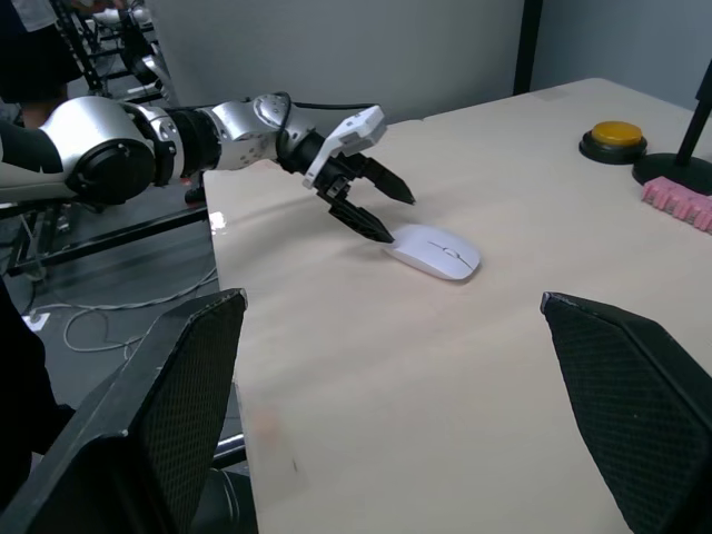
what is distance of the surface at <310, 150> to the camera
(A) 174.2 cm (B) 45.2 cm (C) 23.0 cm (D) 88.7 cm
B
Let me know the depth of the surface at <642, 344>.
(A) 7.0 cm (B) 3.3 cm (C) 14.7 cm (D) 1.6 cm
A
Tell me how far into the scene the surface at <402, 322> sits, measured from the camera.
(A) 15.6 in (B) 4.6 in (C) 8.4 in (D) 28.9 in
A
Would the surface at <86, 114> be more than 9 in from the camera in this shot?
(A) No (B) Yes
B
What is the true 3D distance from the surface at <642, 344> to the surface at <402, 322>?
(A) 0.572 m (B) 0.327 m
B
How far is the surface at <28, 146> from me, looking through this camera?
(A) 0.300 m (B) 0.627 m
A
